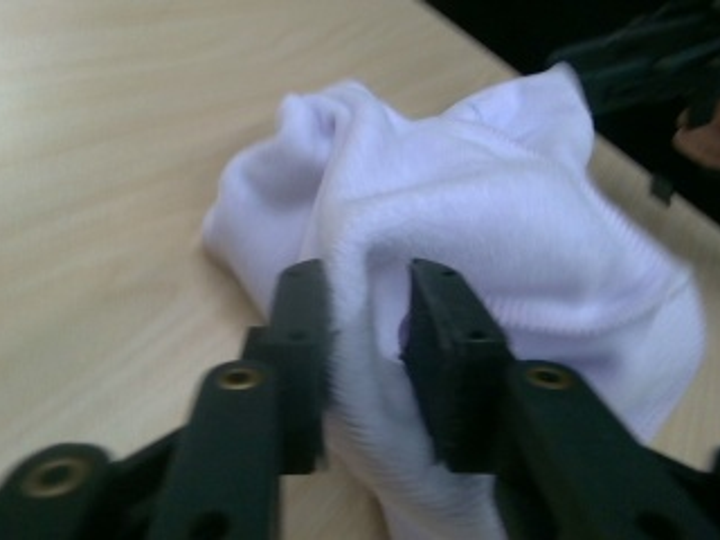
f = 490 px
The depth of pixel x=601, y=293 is 14.0 centimeters.
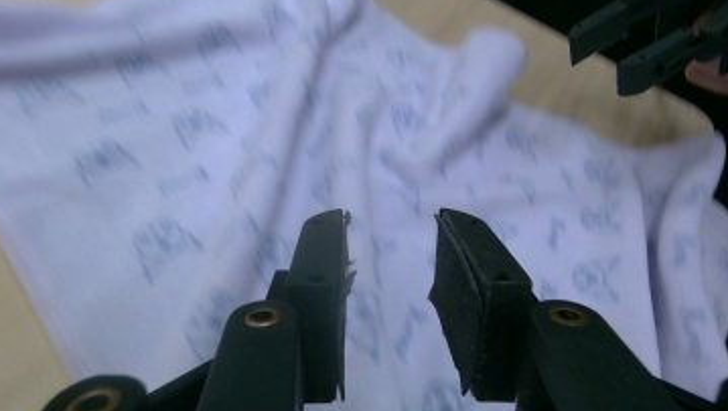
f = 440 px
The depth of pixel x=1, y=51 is 24.3 centimeters.
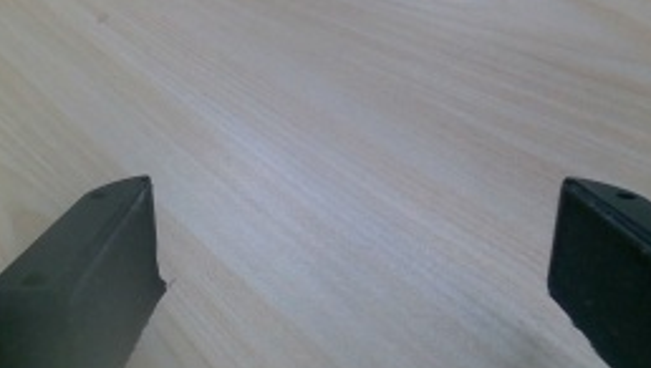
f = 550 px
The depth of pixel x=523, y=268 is 14.3 centimeters.
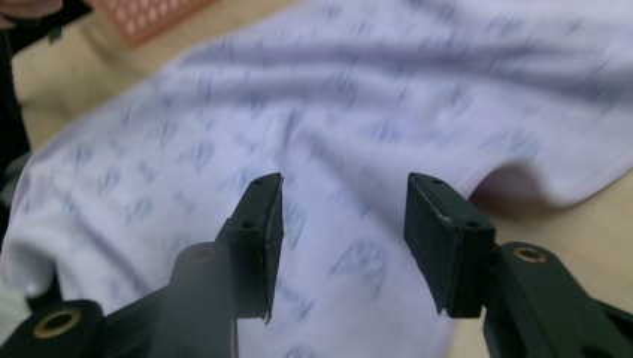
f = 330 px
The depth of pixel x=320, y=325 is 15.5 centimeters.
